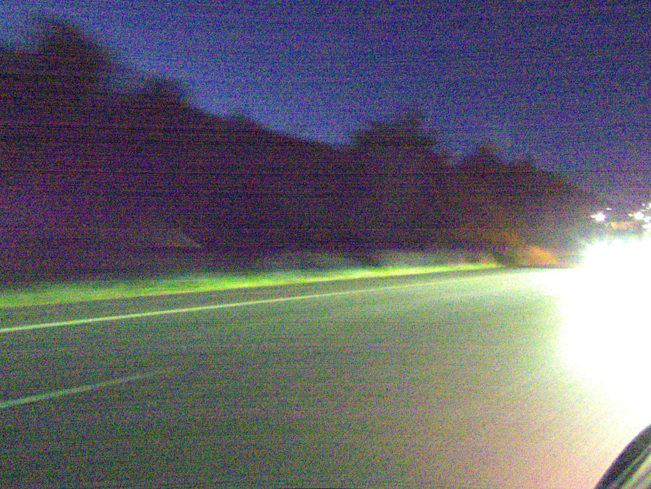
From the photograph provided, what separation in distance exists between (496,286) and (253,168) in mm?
12321

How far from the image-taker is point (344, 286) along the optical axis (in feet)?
43.8

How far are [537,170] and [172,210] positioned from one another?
1626 inches

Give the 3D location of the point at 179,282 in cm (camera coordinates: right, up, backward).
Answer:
(-433, -107, -1194)

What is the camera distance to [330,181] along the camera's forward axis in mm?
25717

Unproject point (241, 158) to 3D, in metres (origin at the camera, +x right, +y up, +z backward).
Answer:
(-4.40, 4.31, -21.04)

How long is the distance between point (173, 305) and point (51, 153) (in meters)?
10.4

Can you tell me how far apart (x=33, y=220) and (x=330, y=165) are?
53.4 feet

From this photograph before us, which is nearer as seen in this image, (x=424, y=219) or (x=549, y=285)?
(x=549, y=285)

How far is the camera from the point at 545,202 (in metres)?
48.9

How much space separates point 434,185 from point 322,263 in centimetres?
1863

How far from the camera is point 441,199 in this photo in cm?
3107

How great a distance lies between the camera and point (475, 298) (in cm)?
1058

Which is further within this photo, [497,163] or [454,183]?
[497,163]

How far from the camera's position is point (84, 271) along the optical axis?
1099 centimetres

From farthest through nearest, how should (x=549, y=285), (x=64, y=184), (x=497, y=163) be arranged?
(x=497, y=163) → (x=64, y=184) → (x=549, y=285)

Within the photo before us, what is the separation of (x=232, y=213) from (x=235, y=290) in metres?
8.65

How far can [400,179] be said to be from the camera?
28.6 metres

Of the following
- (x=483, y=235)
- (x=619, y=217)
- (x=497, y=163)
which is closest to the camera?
(x=619, y=217)

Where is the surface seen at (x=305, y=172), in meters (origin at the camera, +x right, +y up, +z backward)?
(-1.22, 4.19, -24.35)

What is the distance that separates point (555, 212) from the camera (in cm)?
4932

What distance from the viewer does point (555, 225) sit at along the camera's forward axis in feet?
156

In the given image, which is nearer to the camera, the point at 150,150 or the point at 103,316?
the point at 103,316
